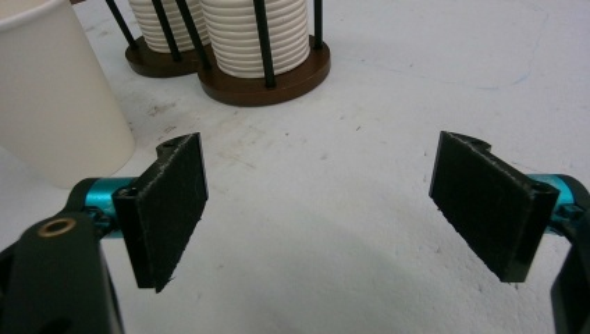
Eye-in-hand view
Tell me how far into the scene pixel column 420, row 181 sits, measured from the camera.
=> 15.5 cm.
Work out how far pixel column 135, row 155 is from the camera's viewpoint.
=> 19.4 cm.
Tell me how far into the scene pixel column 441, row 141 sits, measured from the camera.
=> 10.1 cm.
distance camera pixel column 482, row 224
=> 8.2 cm.
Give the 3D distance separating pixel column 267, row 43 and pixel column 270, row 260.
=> 13.3 cm.
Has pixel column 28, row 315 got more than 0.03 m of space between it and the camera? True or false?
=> True.
